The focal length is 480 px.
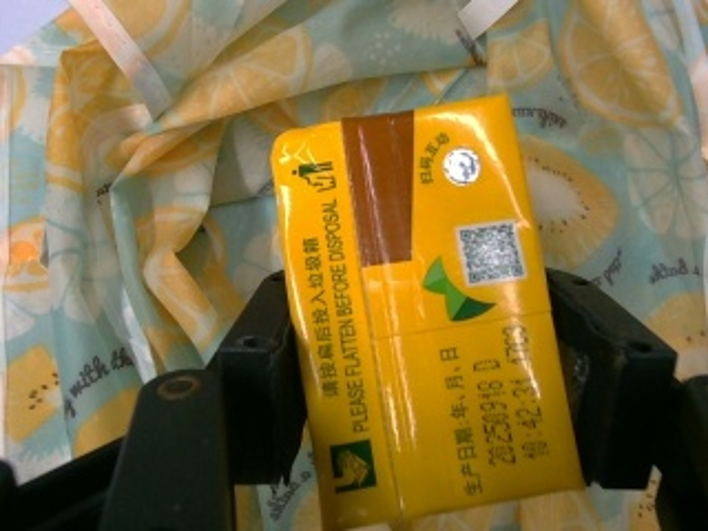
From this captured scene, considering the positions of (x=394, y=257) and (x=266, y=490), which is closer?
(x=394, y=257)

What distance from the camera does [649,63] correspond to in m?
0.136

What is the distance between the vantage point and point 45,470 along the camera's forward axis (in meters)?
0.170

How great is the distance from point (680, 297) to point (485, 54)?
0.352ft

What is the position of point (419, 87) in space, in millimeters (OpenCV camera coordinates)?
(23, -62, 167)

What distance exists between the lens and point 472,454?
72 millimetres

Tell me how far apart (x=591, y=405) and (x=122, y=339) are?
11.9cm

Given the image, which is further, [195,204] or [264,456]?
[195,204]

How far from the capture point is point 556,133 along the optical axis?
0.158 meters

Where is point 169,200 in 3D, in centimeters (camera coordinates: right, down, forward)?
(-5.7, -2.0, 15.1)

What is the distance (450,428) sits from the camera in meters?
0.072

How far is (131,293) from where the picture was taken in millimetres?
137

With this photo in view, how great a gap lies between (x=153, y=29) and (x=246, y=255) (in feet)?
0.265

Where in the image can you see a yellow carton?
[421, 321]

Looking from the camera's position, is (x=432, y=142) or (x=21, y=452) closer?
(x=432, y=142)

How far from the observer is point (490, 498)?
7.2 centimetres

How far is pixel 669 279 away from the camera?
0.522 feet

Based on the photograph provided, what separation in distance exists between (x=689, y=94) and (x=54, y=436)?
23.9 cm
